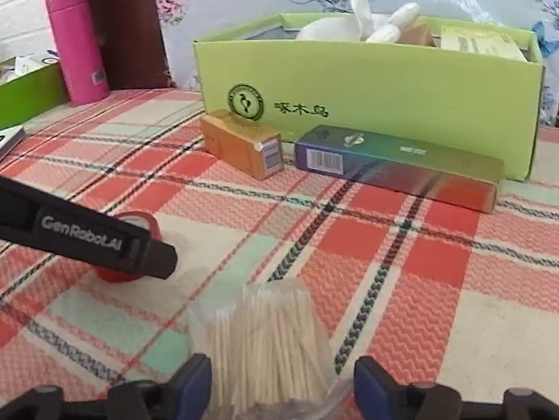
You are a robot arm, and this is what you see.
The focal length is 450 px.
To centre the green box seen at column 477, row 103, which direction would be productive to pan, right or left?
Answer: right
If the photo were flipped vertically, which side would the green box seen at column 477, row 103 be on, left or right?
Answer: right
